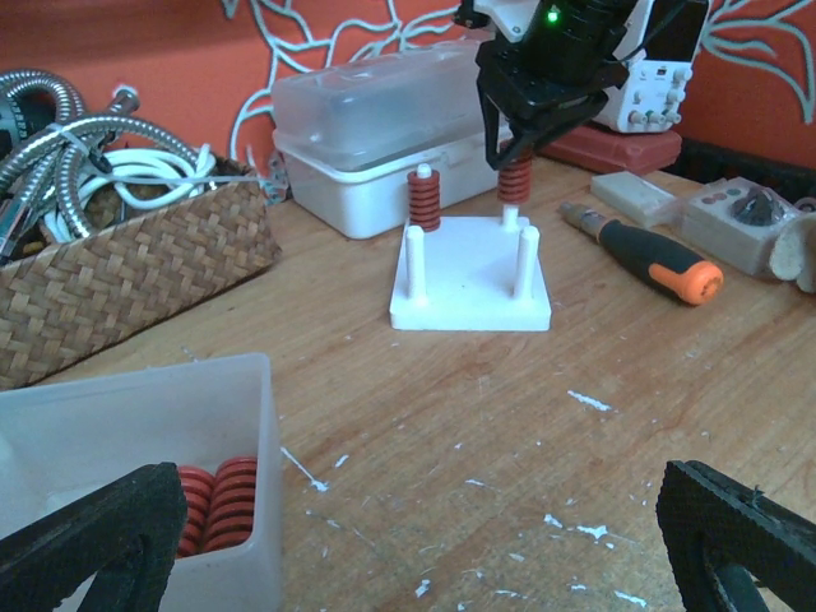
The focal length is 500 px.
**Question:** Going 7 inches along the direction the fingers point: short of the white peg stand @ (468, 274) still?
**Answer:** yes

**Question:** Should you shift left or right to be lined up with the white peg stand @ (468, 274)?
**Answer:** right

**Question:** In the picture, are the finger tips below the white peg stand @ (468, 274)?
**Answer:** yes

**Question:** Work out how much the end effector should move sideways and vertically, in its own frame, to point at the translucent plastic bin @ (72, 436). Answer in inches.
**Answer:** left 7.2 inches, down 3.8 inches

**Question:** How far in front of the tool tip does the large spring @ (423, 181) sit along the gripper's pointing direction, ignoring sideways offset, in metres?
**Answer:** 0.378 metres

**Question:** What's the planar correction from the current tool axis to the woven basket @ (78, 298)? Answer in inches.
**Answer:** left 9.2 inches, down 2.5 inches

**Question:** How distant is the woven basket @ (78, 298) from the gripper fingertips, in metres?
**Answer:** 0.335 metres

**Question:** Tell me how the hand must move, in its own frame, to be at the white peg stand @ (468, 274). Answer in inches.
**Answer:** right 1.5 inches, down 3.0 inches, forward 12.3 inches

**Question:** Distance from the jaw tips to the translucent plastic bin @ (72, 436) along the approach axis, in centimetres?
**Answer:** 12.9 centimetres

